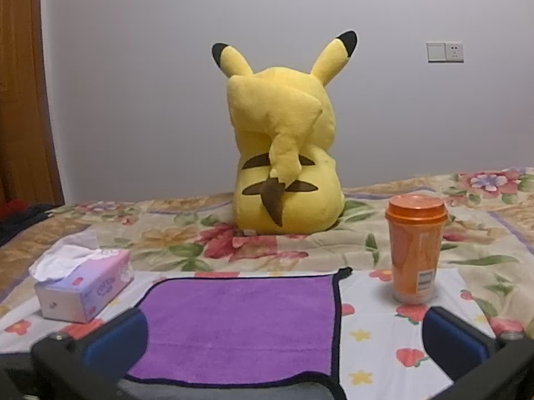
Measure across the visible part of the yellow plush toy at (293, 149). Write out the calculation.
True size ~ 35.8 cm
Opposite edges: (286, 67), (302, 233)
Size in pixels = sqrt((302 - 286)**2 + (233 - 67)**2) = 167 px
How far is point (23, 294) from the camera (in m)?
0.636
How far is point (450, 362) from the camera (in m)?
0.107
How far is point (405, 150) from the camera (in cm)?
181.3
